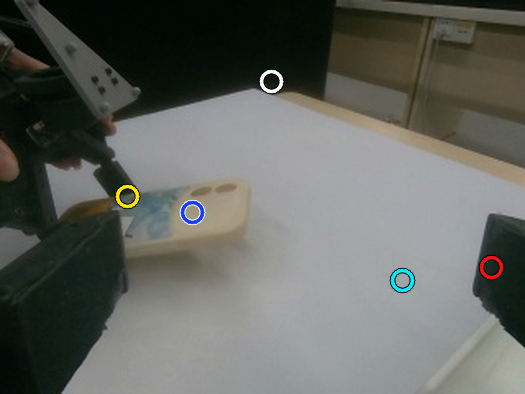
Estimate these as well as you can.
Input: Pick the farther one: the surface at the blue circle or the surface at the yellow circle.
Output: surface at the yellow circle
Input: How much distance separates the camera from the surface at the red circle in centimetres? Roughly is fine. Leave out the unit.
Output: 8
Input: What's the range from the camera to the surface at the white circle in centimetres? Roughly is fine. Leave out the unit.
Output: 160
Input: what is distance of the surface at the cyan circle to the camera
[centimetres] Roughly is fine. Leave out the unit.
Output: 27
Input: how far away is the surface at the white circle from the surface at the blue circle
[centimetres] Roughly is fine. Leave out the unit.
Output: 144
